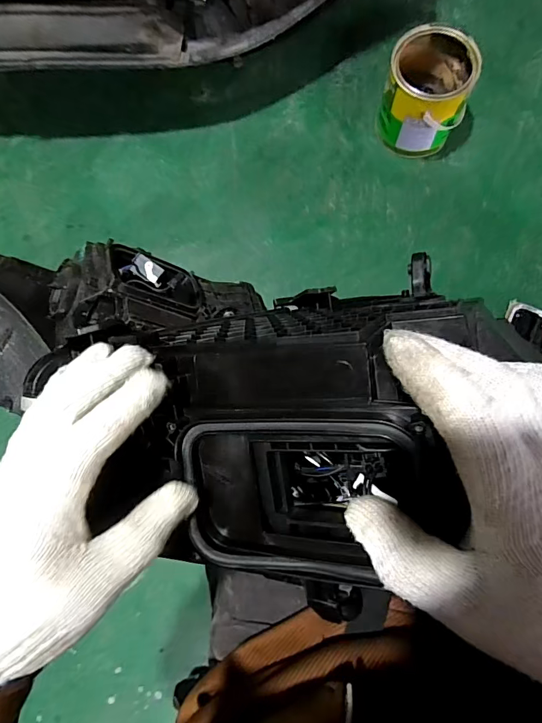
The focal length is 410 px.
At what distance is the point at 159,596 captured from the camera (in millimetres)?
728

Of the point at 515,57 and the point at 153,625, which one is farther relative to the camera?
the point at 515,57

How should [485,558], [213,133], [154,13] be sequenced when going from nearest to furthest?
[485,558] → [154,13] → [213,133]

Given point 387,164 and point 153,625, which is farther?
point 387,164

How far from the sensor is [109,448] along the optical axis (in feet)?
0.719

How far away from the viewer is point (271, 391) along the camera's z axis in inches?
9.60

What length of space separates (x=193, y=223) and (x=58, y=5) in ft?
1.351

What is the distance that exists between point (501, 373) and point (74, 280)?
581mm

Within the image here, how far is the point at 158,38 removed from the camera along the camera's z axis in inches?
28.33

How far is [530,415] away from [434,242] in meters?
0.731

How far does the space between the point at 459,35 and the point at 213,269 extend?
1.997 ft

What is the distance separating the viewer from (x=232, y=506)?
0.880 feet

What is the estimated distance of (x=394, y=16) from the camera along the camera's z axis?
2.980 feet

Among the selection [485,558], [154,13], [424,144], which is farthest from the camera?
[424,144]

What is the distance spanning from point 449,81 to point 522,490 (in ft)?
3.093

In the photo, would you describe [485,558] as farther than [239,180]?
No

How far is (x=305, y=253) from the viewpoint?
0.842 metres

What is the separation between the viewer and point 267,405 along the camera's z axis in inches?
9.65

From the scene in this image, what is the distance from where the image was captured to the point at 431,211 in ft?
2.740

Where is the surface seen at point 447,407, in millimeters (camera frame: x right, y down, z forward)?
(75, 19, 172)

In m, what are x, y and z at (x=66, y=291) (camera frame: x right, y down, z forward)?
(-0.300, -0.103, 0.597)

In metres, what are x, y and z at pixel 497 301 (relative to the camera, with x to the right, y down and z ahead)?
(0.454, -0.120, 0.814)

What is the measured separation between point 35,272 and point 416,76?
85.7 cm
